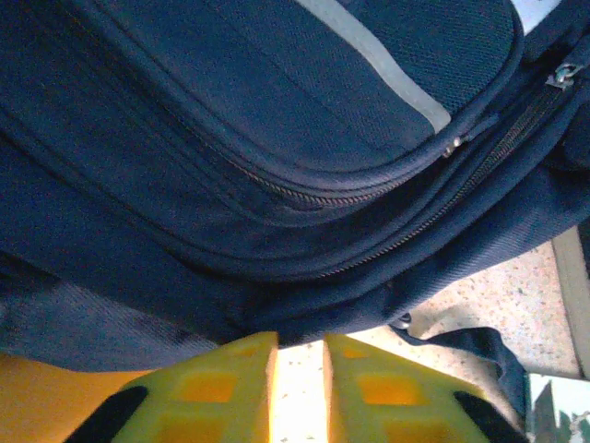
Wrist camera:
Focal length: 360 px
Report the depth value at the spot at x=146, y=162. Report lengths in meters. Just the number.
0.100

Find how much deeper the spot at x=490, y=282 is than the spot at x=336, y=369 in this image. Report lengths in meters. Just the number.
0.149

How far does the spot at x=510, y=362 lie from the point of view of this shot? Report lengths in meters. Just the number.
0.202

